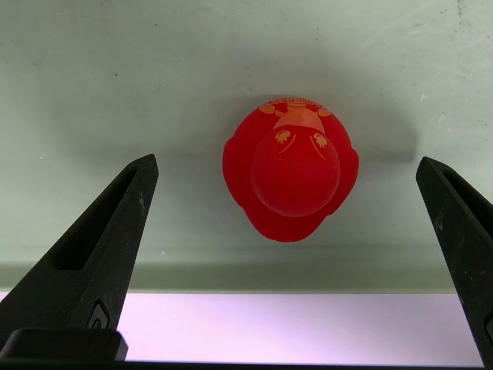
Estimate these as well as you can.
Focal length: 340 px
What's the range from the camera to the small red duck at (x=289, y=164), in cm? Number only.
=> 8.9
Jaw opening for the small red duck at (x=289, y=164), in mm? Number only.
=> 43
